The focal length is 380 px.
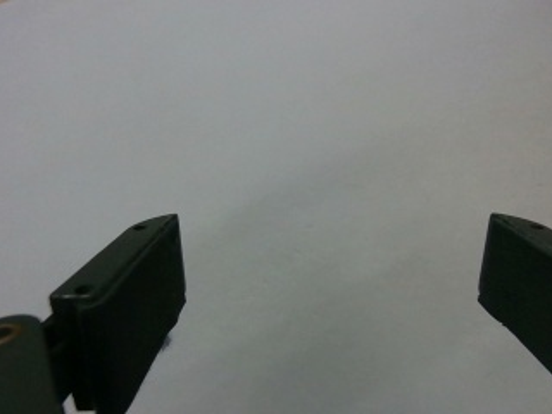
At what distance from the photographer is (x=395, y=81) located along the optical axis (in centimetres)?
21.7

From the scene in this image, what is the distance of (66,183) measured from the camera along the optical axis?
0.22 metres

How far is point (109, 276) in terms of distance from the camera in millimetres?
71

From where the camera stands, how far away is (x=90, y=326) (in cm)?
6.5

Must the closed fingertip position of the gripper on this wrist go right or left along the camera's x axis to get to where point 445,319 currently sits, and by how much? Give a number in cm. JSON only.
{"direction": "right", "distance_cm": 5.1}

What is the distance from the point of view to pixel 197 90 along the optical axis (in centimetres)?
24.3

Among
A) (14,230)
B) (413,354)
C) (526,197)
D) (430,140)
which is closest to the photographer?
(413,354)

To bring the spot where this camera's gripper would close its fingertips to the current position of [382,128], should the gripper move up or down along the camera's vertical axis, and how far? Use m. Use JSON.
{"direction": "up", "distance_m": 0.051}

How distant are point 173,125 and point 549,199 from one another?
205 millimetres

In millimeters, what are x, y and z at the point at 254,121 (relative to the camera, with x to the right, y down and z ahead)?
(-12, -50, 221)

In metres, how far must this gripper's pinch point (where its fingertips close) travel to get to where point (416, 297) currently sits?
0.07

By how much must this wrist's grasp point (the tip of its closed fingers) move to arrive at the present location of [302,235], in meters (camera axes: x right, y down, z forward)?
(-0.005, 0.006, 0.066)

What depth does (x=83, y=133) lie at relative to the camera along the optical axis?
0.24m

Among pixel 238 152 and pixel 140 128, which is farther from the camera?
pixel 140 128

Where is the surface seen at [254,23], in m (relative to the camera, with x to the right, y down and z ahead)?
(-0.015, -0.131, 0.268)

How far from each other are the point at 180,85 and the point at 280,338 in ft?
0.57

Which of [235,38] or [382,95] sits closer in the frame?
[382,95]

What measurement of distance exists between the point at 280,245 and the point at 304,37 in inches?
6.04

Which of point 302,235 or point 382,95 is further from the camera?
point 382,95

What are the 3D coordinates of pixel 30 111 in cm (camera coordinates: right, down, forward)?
(-16.3, -6.4, 26.1)

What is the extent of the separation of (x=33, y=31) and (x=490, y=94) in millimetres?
339

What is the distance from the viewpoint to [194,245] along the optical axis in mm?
187

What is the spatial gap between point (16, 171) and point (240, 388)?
7.45 inches

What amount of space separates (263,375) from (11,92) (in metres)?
0.27

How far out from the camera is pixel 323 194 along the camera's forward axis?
7.39 inches

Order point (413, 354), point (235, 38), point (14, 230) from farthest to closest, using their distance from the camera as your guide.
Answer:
point (235, 38)
point (14, 230)
point (413, 354)

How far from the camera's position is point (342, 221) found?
0.18 meters
